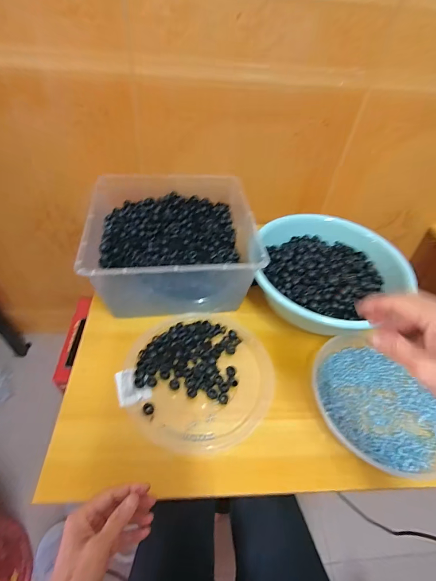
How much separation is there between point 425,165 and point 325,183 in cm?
25.0

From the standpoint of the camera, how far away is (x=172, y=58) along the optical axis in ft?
1.780

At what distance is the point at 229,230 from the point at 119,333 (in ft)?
1.015

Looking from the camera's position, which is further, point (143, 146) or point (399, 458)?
point (143, 146)

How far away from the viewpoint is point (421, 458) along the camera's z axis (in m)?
0.429

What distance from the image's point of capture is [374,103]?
0.620 m

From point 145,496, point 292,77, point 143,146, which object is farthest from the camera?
point 143,146

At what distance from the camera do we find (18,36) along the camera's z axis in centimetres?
52.2

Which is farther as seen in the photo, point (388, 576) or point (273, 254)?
point (388, 576)

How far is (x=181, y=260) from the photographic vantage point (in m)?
0.653

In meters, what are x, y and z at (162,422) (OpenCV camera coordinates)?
(-0.081, 0.194, 0.452)

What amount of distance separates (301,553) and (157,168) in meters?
0.705

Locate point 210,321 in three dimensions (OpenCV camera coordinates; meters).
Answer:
(-0.013, 0.058, 0.570)

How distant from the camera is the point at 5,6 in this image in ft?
1.632

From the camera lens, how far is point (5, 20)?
0.509 m

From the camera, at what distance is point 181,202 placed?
68.0 cm

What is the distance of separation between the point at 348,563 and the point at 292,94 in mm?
1060

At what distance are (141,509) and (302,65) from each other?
0.734m

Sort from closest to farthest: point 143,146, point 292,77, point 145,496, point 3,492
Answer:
point 145,496 < point 292,77 < point 143,146 < point 3,492

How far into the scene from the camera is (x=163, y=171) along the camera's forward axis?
676 mm

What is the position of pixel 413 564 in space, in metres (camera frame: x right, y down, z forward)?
(0.470, 0.659, 0.744)

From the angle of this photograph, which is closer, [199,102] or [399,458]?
[399,458]

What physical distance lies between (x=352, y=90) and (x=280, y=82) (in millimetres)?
141
